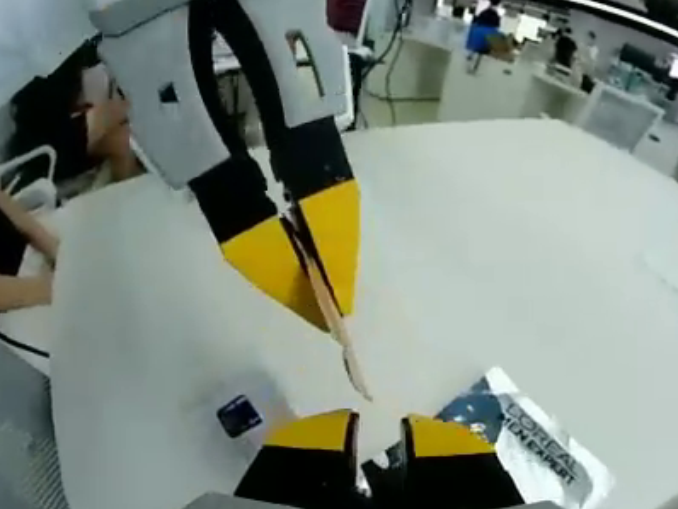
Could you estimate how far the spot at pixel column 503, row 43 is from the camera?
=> The camera's distance to the spot at pixel column 503, row 43 comes out to 234.4 cm.
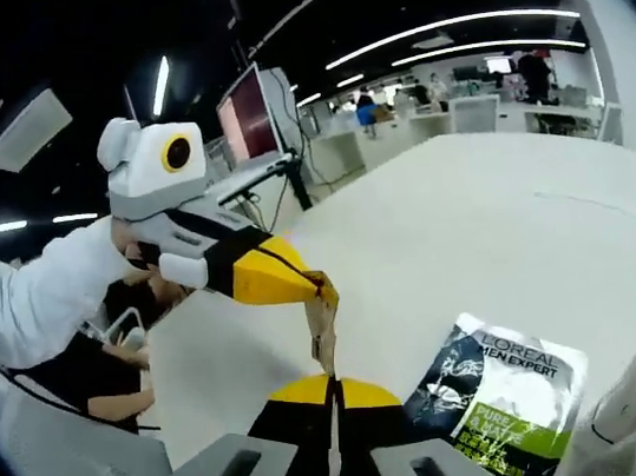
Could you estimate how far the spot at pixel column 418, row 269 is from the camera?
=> The camera's distance to the spot at pixel column 418, row 269 comes out to 25.1 cm.
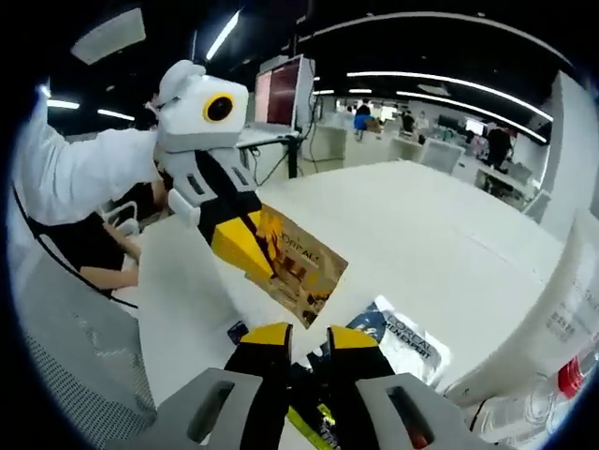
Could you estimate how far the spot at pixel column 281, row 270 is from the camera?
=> The camera's distance to the spot at pixel column 281, row 270 comes out to 12.4 cm.
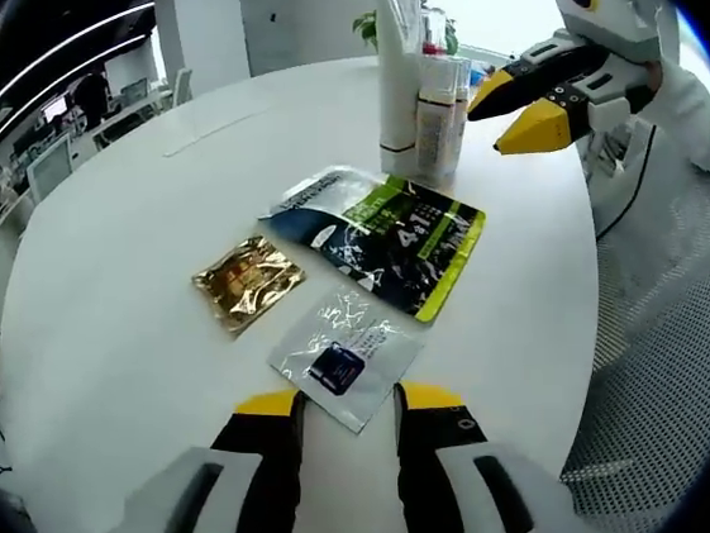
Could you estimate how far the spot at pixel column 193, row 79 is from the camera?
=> The camera's distance to the spot at pixel column 193, row 79 comes out to 185.2 cm.
